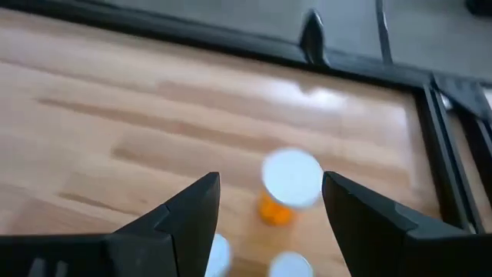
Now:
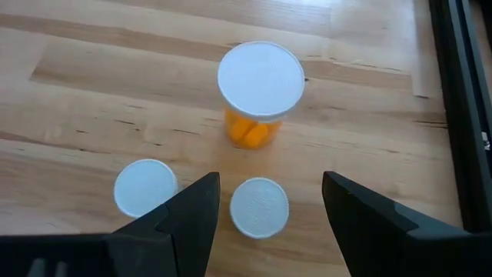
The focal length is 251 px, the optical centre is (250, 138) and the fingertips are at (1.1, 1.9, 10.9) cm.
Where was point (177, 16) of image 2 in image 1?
[221, 113]
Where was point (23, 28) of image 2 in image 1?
[109, 117]
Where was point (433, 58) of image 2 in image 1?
[423, 157]
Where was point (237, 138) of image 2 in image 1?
[269, 217]
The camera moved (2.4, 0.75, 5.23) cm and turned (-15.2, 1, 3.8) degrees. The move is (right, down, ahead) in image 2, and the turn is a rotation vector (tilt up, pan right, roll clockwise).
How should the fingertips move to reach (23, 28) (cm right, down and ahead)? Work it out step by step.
Match in image 1: (109, 117)
Lens distortion: small
Corrected for the turn = (109, 117) rotated by (15.2, -1, -3.8) degrees = (92, 57)
Parallax in x = 92 - 23 = 69 px
Pixels from centre = 92 - 250 = -158 px
Depth = (focal length × move right - pixels from centre × move ahead) / parallax = (251 × 2.4 - (-158) × 5.23) / 69 = (602.4 - (-826.34)) / 69 = 1428.74 / 69 = 20.7 cm
Right of the camera ≈ -19.0 cm
Down from the camera ≈ -9.2 cm
Offset = (right, down, depth) - fingertips = (-19.0, -9.2, 20.7) - (1.1, 1.9, 10.9) = (-20.1, -11.1, 9.8) cm
Is that point where the fingertips would close? no
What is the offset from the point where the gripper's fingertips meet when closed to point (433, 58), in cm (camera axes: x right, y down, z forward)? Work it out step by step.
Match in image 1: (423, 157)
Lens distortion: small, but there's too little parallax to triangulate reliably
Estimated depth ≈ 21.9 cm
Right of the camera ≈ 16.1 cm
Down from the camera ≈ -7.1 cm
Offset = (right, down, depth) - fingertips = (16.1, -7.1, 21.9) - (1.1, 1.9, 10.9) = (15.0, -9.0, 11.0) cm
Is that point where the fingertips would close? no
